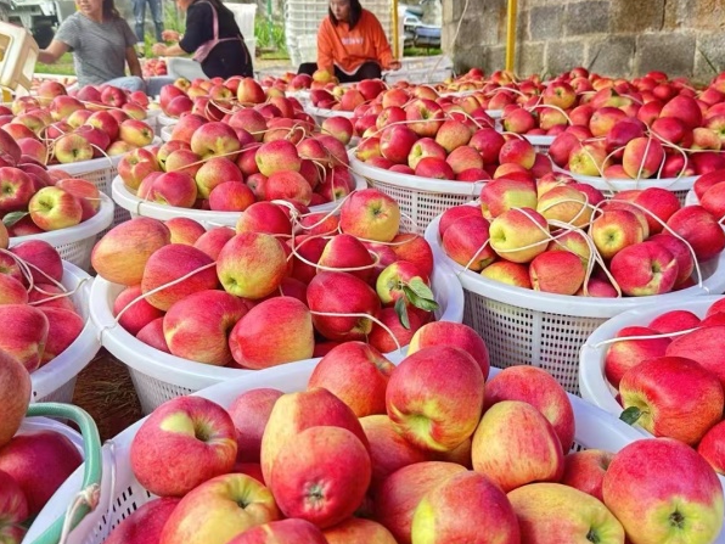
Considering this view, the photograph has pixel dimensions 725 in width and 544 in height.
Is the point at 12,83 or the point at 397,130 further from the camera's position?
the point at 12,83

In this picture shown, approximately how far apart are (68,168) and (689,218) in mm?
2383

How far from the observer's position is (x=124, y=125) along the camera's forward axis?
10.2 feet

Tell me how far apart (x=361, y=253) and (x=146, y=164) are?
1249 mm

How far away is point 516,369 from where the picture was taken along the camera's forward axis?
3.40ft

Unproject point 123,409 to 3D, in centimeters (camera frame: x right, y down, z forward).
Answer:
(-68, 39, 189)

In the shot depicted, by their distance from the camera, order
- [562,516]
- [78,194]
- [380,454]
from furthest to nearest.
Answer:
[78,194], [380,454], [562,516]

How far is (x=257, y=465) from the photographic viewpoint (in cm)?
95

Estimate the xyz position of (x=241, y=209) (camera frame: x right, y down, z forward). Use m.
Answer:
(-0.38, -0.20, 2.04)

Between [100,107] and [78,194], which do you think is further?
[100,107]

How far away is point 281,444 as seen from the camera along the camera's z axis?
0.83 metres

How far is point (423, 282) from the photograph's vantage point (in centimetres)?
149

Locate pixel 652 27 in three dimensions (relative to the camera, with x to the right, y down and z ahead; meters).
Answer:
(2.07, -1.74, 4.41)

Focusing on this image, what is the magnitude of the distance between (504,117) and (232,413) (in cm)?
251

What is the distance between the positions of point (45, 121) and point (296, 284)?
2263mm

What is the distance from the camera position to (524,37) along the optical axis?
19.3ft

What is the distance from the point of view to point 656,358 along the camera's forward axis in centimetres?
114

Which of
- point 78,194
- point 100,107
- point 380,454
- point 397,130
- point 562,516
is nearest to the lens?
point 562,516

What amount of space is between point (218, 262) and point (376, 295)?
1.21 feet

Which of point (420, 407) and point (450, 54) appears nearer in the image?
point (420, 407)

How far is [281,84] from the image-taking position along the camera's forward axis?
16.2 feet

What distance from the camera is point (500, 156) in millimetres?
2519

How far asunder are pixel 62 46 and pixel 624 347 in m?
5.20
